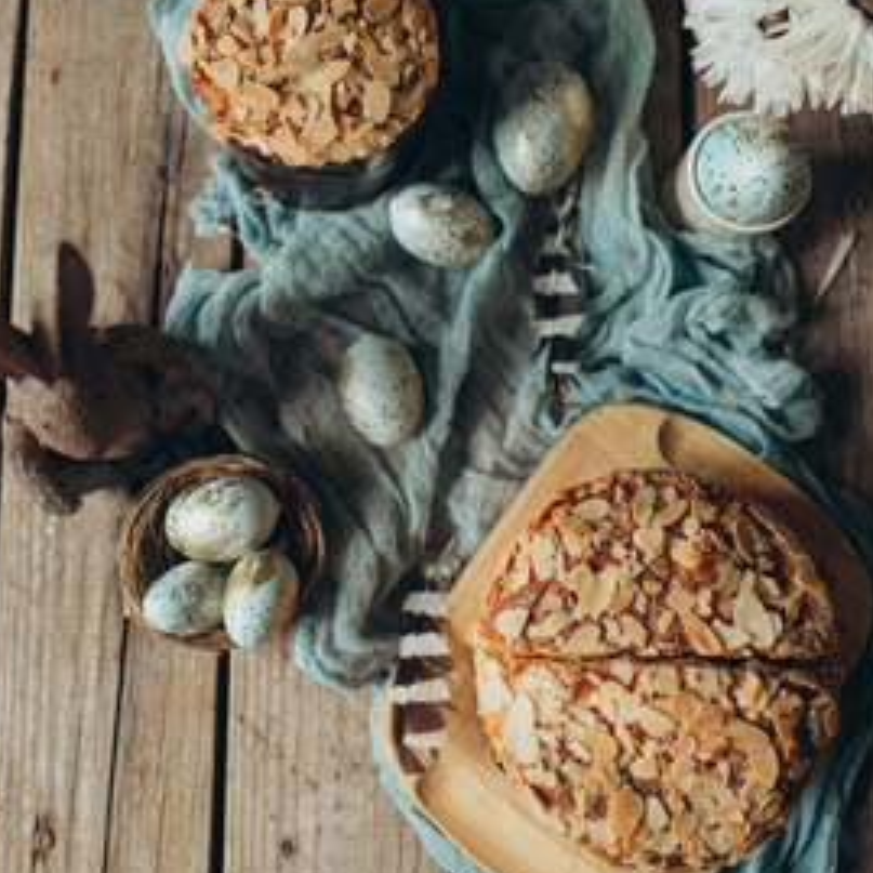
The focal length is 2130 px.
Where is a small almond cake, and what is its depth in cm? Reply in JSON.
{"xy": [657, 670], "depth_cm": 90.7}
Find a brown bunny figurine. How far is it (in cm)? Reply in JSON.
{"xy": [76, 387], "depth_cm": 89.6}
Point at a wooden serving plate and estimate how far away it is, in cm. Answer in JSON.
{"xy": [465, 748], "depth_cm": 98.0}
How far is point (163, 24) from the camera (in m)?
1.05
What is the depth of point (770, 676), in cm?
90.7
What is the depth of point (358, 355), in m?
1.00
